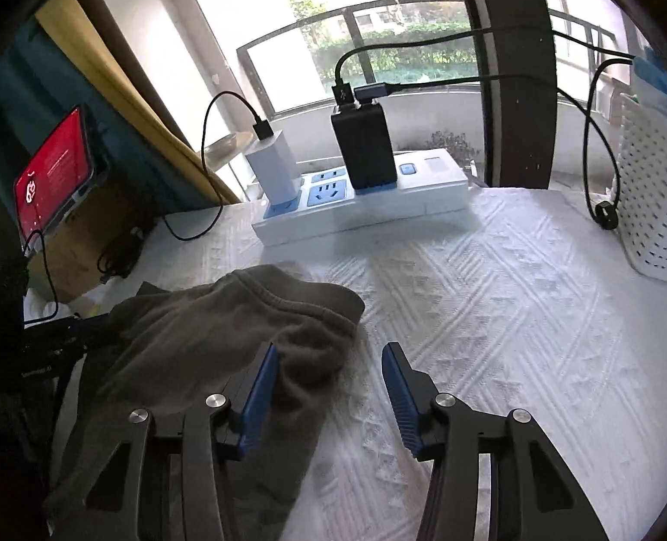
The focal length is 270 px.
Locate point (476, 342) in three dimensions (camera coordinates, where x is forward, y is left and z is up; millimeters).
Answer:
(127, -78, -39)

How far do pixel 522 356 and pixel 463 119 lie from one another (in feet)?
4.969

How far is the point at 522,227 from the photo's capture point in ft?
0.543

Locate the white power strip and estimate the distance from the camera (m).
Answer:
[375, 202], 0.200 m

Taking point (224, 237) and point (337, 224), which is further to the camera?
point (224, 237)

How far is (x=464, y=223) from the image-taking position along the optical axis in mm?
187

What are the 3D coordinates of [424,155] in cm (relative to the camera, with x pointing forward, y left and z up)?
(22.2, -8.4, 10.7)

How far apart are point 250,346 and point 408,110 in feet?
5.061

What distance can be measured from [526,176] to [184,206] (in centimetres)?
45.1

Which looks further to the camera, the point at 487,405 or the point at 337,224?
the point at 337,224

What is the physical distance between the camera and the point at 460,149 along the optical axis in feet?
4.104

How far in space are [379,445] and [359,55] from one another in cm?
178.6

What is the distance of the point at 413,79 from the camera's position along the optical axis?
1282mm

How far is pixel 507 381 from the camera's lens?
0.107 meters

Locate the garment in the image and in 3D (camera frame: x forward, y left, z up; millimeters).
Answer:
(228, 327), at (148, 63, -34)

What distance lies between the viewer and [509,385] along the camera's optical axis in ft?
0.344

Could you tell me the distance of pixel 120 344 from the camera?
0.569ft

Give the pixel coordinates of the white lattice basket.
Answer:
(647, 193)

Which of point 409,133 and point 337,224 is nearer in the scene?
point 337,224

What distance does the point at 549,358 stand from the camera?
4.06 inches
